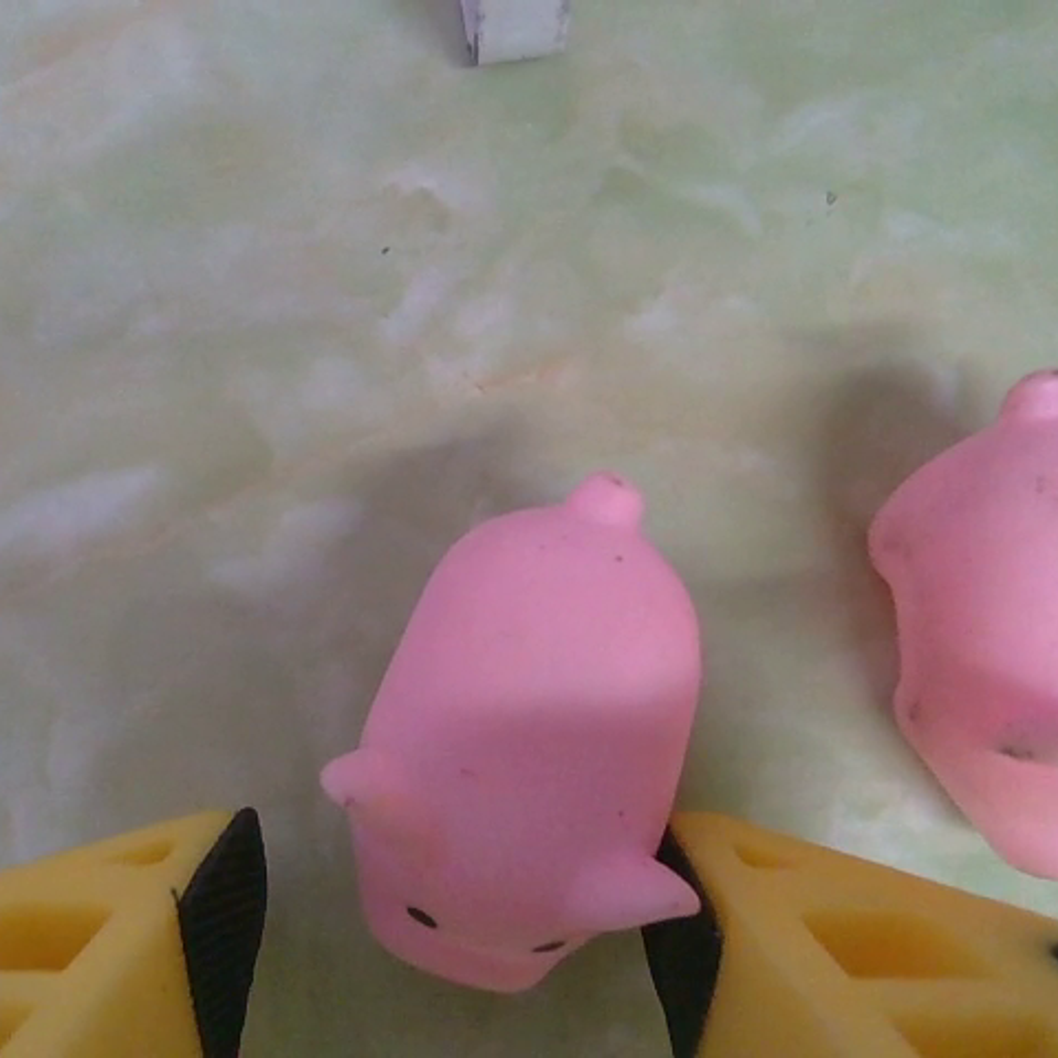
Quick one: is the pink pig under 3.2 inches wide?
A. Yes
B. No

A.

